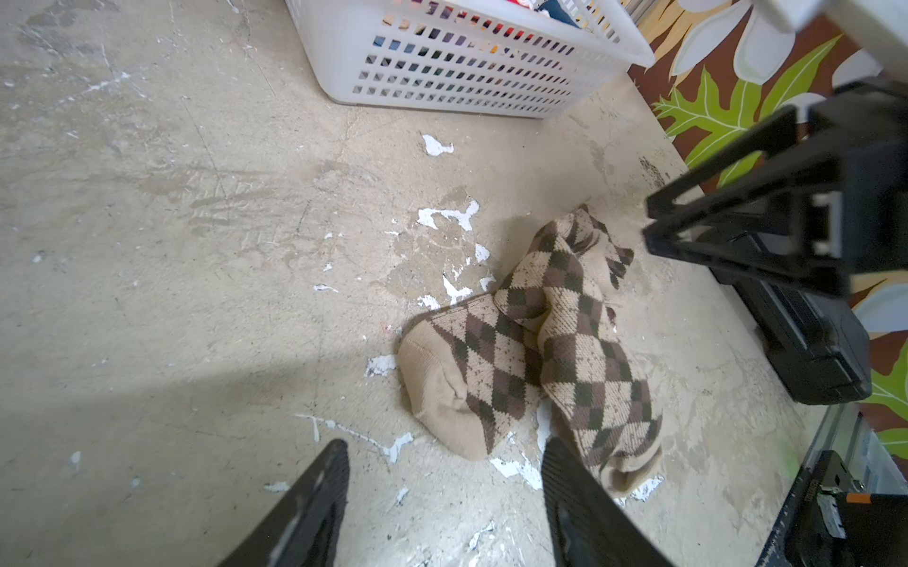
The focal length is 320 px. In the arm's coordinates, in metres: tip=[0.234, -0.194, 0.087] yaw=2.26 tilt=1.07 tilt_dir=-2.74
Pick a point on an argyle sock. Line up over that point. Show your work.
Argyle sock: at (468, 357)
Where the gripper would land: (377, 466)
Offset right in the image: about 0.048 m
Offset up in the image: about 0.055 m
Image right, in the arm's axes = (cos(yaw), sin(yaw)) = (cos(2.26), sin(2.26)) = (-0.636, 0.772)
Image up, in the arm's axes = (-sin(yaw), cos(yaw)) = (-0.772, -0.636)
Move = offset right * image right + offset up * image up = 0.048 * (-0.636, 0.772) + 0.055 * (-0.772, -0.636) = (-0.073, 0.002) m
New position = tip + move = (0.234, -0.194) + (-0.073, 0.002) = (0.161, -0.192) m
Distance to move = sqrt((-0.073)^2 + 0.002^2) = 0.073 m
Lined up already (within 0.02 m)? 0.073 >= 0.02, so no
